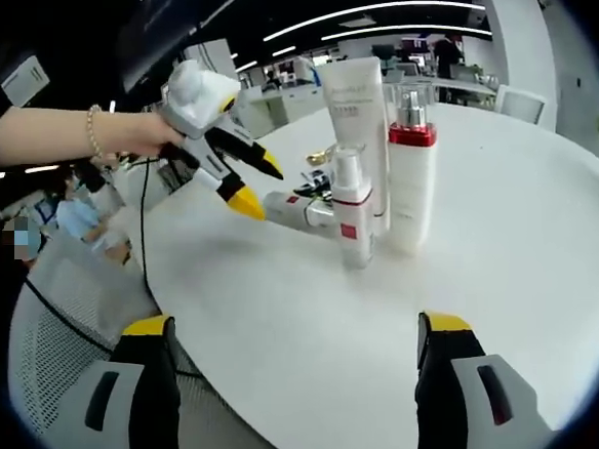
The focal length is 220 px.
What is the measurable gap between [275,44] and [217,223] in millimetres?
5456

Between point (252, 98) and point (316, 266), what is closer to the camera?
point (316, 266)

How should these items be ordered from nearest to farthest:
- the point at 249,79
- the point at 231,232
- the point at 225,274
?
the point at 225,274 < the point at 231,232 < the point at 249,79

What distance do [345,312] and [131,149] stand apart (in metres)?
0.304

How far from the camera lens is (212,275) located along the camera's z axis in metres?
0.262

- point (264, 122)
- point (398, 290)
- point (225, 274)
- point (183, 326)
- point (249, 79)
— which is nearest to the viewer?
point (398, 290)

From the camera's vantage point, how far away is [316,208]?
0.886 feet

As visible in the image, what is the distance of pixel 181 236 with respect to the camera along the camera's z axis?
0.363 meters

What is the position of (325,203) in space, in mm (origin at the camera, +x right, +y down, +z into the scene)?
(34, -27, 279)

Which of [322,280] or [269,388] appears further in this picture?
[322,280]

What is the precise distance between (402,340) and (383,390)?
4.4 centimetres

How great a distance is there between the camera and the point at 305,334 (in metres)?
0.174

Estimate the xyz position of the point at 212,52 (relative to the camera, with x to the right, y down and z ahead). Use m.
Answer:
(-1.756, -3.514, 3.146)

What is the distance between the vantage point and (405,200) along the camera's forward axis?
0.172 meters

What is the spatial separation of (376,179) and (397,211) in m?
0.036

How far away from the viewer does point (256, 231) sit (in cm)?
31.3

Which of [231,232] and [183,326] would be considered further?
[231,232]

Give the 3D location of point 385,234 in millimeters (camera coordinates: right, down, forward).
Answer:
(100, 11, 241)

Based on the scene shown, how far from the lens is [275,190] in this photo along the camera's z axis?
0.399 metres

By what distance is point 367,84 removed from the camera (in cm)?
14.5

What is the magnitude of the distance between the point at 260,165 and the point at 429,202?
21.2 centimetres

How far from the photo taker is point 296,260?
24.7 centimetres

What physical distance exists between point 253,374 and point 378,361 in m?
0.104
